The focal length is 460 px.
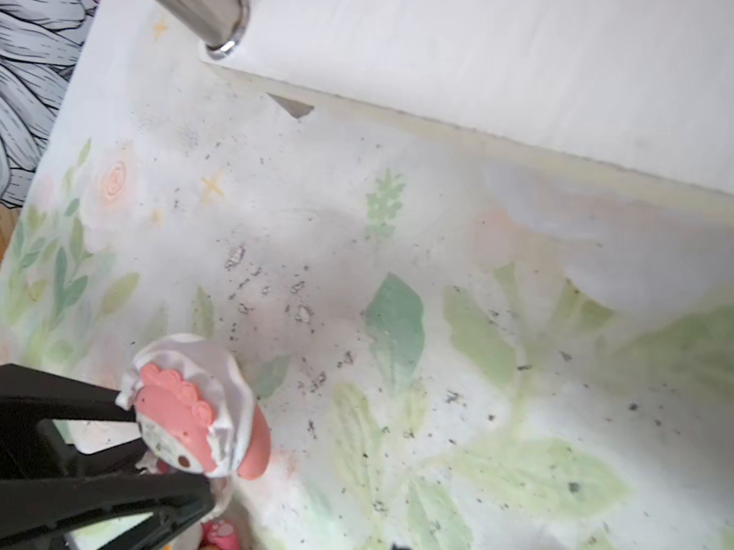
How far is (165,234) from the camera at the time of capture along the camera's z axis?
1.085 feet

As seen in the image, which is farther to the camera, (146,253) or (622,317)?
(146,253)

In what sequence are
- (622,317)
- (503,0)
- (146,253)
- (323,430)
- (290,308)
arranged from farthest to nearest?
(146,253) > (290,308) > (323,430) > (622,317) > (503,0)

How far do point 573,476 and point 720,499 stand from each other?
39 mm

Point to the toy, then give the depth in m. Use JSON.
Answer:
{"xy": [199, 412], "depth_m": 0.132}

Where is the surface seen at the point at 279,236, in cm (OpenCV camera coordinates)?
(-5.5, -2.0, 27.3)

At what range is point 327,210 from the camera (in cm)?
25.9

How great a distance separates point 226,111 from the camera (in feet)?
1.07

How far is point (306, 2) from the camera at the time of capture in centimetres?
20.6

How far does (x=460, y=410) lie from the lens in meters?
0.20

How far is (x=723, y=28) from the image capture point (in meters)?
0.13

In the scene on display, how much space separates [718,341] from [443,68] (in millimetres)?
122

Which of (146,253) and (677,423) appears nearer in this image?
(677,423)

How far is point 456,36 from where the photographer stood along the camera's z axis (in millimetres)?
164

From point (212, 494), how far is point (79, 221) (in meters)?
0.37

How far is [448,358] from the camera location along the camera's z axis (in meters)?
0.21

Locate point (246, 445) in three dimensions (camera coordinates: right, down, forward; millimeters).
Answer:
(-39, 51, 137)

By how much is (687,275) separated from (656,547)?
86 mm
